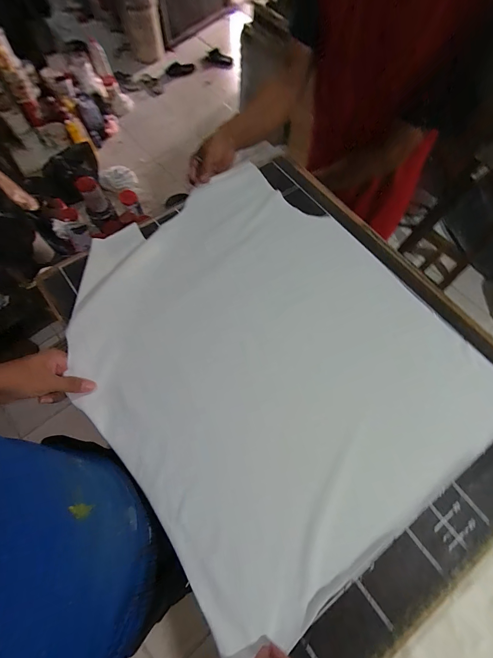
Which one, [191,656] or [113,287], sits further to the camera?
[191,656]

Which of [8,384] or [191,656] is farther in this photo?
[191,656]

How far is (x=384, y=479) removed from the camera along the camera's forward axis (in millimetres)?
383

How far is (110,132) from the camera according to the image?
2.269m

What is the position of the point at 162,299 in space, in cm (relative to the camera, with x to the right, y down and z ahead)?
(-15.1, -4.5, 53.0)

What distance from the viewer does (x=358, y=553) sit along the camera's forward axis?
1.123 feet

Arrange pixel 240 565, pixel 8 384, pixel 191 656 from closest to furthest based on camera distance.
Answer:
pixel 240 565
pixel 8 384
pixel 191 656

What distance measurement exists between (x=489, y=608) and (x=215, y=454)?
1.907 ft

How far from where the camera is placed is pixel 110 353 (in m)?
0.479

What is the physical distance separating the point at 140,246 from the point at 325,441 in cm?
49.0

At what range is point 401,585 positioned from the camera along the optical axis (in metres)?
0.328

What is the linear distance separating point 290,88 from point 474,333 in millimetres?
781

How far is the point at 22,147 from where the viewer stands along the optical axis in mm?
2142

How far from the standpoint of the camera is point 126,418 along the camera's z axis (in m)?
0.446

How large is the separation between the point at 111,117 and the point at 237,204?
2264 millimetres

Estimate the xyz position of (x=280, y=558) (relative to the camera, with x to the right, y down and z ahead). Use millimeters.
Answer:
(49, 327, 356)

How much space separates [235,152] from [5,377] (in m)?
0.665

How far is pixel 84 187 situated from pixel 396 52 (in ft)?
5.421

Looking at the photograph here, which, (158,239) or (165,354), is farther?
(158,239)

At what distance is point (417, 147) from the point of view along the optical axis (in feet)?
2.494

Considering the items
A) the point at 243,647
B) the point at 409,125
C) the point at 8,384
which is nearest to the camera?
the point at 243,647

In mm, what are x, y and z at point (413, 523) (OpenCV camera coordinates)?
(238, 279, 357)

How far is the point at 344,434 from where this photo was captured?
16.70 inches
